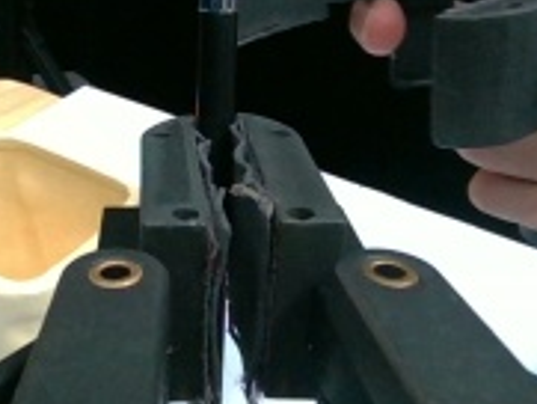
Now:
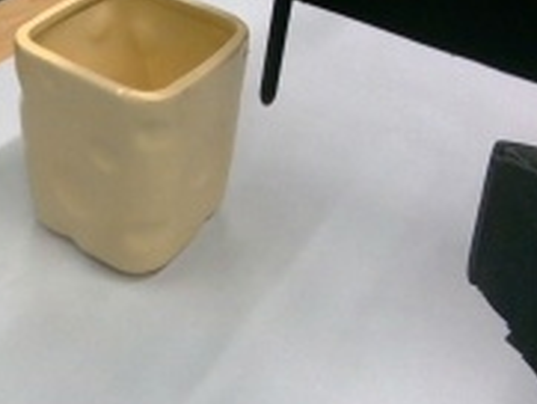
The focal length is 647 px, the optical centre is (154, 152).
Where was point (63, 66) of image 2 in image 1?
out of view
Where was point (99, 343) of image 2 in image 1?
out of view
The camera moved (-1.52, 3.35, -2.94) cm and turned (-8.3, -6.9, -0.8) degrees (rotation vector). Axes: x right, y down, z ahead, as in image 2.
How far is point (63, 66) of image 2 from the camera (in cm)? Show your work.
Match in image 1: out of view, so can't triangulate
Depth ≈ 25.5 cm
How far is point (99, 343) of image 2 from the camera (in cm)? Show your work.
Match in image 1: out of view, so can't triangulate
Depth ≈ 28.7 cm
